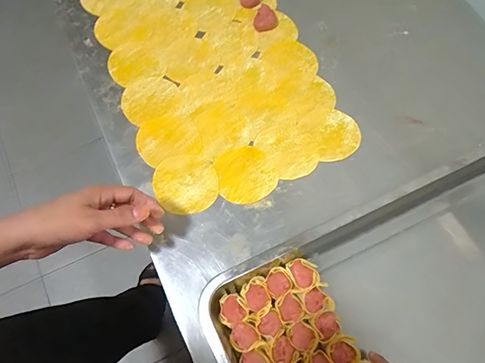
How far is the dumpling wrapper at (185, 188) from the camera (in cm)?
52.0
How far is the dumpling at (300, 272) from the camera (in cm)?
45.7
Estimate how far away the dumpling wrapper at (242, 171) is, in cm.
51.7
